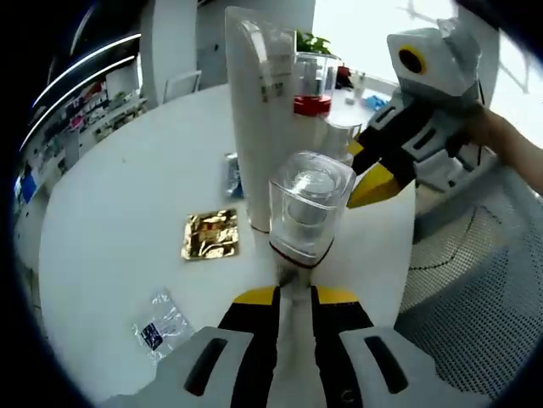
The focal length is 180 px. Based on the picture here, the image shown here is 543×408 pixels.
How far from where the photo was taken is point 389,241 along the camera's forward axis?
188 millimetres

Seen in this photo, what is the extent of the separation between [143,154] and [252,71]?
1.359 ft

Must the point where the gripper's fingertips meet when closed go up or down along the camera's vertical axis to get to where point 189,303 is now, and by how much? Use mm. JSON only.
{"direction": "down", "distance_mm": 35}

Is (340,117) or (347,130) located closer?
(347,130)

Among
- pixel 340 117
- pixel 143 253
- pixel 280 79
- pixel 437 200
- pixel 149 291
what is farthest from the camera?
pixel 340 117

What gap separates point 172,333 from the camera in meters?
0.106

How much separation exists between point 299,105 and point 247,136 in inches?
2.04

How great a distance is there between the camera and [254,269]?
161mm

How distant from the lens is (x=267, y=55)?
2.51 inches

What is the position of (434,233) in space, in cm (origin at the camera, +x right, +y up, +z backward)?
(20.4, -3.4, -19.0)

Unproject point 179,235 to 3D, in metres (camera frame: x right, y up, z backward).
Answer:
(-0.126, -0.031, -0.177)

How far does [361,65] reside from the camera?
4.776 ft

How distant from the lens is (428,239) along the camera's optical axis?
0.643ft

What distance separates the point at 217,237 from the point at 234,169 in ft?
0.392

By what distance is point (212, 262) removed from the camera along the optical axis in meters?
0.161

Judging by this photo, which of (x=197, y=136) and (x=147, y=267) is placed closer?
(x=147, y=267)

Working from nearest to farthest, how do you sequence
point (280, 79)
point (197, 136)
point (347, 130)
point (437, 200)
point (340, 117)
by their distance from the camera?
1. point (280, 79)
2. point (347, 130)
3. point (437, 200)
4. point (197, 136)
5. point (340, 117)

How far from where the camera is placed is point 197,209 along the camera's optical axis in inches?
8.08

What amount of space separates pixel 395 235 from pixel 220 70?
3109mm

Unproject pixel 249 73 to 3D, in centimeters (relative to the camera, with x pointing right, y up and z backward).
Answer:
(-1.8, 6.0, -6.2)

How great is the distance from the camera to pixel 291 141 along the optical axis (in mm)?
114

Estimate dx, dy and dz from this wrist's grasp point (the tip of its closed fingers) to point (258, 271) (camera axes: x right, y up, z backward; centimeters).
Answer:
(-2.6, -0.8, -3.6)

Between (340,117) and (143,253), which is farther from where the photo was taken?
(340,117)

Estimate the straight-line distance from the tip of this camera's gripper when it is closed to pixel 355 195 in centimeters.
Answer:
8.3

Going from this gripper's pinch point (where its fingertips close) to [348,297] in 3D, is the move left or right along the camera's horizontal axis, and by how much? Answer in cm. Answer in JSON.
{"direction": "right", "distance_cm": 3.5}

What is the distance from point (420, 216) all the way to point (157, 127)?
0.708 meters

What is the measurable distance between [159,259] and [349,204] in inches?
7.93
